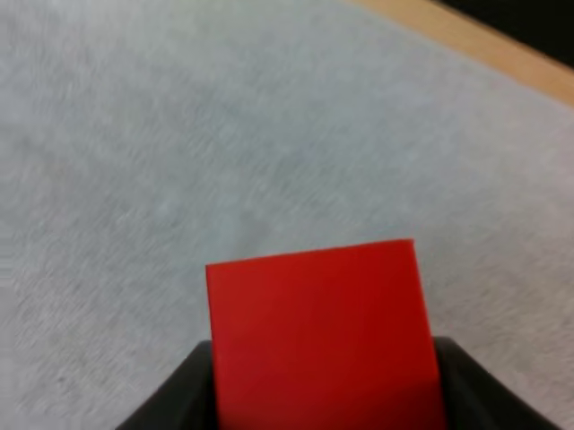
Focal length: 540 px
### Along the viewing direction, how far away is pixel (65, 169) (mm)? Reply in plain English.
Pixel (65, 169) appears at a camera distance of 377 mm.

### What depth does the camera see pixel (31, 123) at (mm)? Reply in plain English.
Measured from the camera, pixel (31, 123) is 392 mm away.

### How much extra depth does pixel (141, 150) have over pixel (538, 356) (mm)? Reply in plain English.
The depth gap between pixel (538, 356) and the farther pixel (141, 150) is 57 mm.

